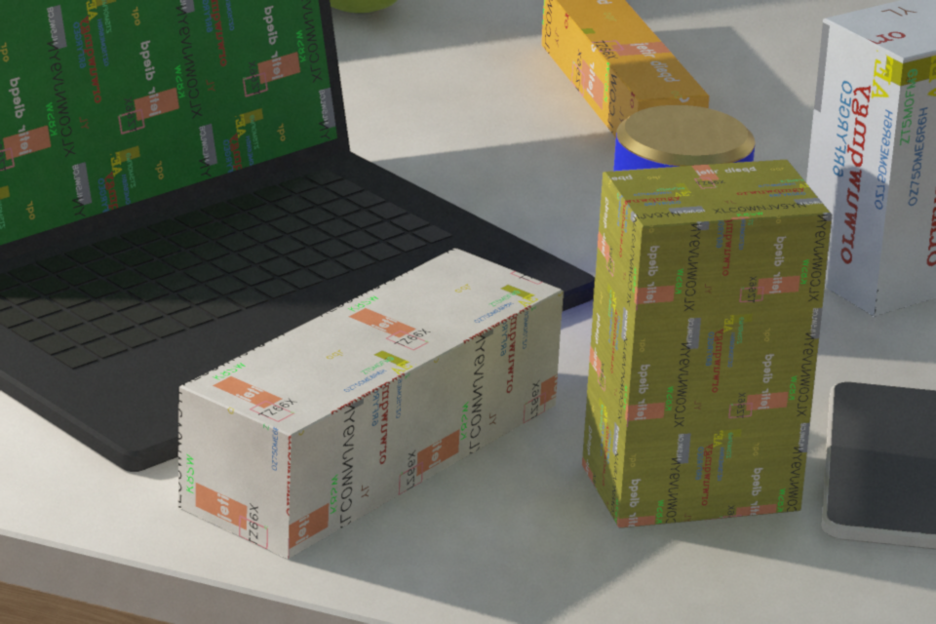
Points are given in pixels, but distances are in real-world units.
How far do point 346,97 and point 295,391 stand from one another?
0.515m

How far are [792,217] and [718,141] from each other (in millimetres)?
209

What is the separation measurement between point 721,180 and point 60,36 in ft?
1.392

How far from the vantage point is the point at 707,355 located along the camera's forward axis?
63.77 inches

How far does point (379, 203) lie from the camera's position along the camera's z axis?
194.2 cm

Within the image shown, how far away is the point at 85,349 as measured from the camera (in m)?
1.767

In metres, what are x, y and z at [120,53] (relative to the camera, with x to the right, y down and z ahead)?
(-0.193, -0.144, 1.888)

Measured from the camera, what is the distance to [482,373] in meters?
1.695

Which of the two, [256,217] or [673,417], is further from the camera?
[256,217]

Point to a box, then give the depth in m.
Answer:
(367, 401), 1.621 m

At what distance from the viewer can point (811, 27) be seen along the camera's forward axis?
2.246 m

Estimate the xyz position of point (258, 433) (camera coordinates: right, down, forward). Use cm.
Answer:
(-9.8, 5.7, 159.4)

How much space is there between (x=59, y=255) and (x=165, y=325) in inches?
3.94

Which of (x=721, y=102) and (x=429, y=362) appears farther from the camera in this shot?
(x=721, y=102)

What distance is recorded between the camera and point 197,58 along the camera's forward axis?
192.4 centimetres

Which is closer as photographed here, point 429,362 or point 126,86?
point 429,362

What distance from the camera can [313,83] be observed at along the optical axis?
6.505 ft

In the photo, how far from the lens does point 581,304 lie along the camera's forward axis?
6.125ft
